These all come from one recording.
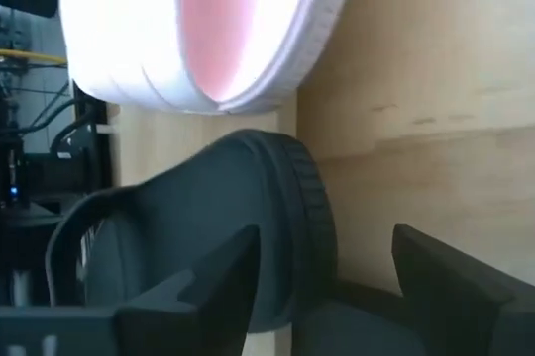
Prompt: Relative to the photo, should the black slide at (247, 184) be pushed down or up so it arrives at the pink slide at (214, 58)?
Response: up

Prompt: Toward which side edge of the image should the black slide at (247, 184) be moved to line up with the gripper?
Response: right

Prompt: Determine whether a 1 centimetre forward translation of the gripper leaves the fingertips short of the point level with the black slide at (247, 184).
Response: yes

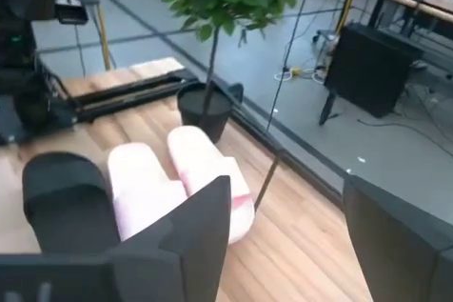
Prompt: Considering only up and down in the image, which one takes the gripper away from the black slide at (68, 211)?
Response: up

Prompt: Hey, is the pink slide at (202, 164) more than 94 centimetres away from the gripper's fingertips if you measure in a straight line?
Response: no

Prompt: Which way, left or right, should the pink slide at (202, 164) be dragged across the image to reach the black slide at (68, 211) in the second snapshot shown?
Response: left

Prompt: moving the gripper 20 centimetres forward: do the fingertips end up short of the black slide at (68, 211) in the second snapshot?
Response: yes

